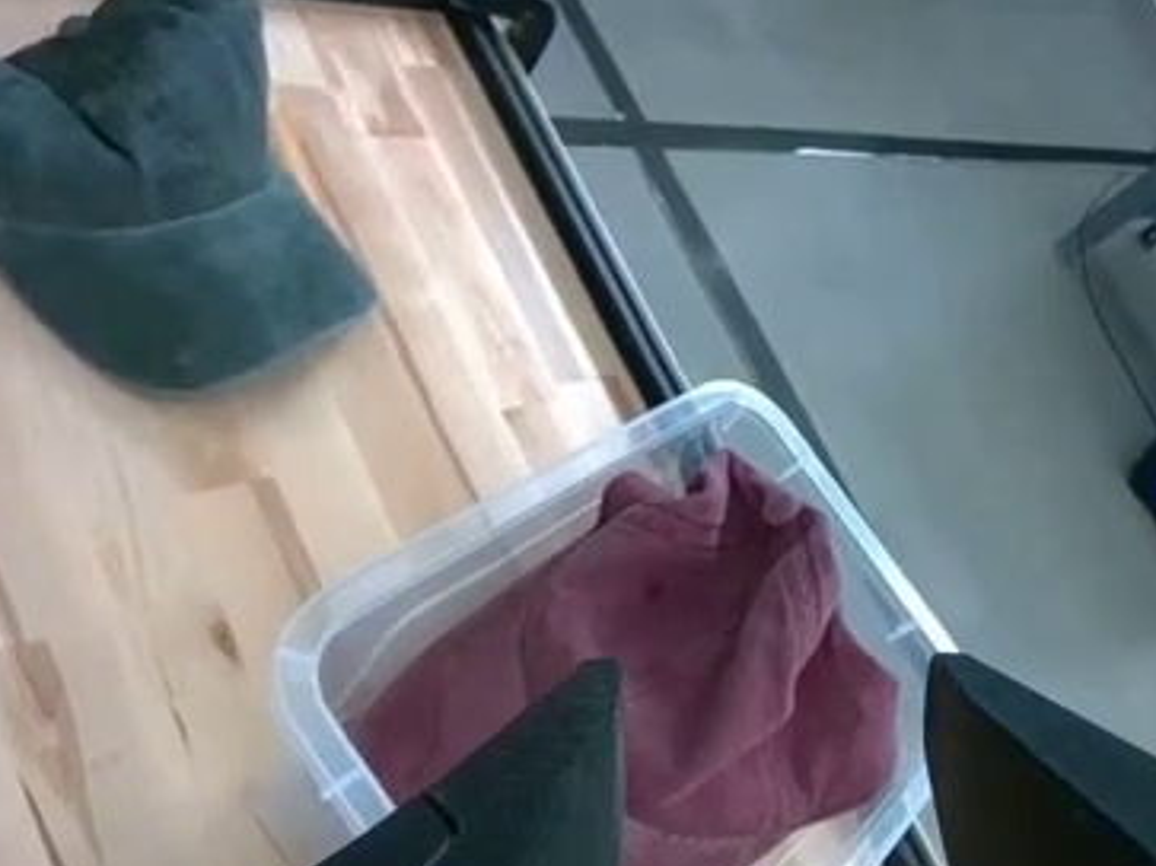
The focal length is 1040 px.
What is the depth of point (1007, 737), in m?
0.086
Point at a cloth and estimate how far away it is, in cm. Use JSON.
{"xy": [692, 587], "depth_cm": 41.1}
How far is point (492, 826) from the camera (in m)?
0.068
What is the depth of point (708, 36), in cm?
249.7
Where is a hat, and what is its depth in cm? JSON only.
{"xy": [90, 141], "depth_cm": 43.7}
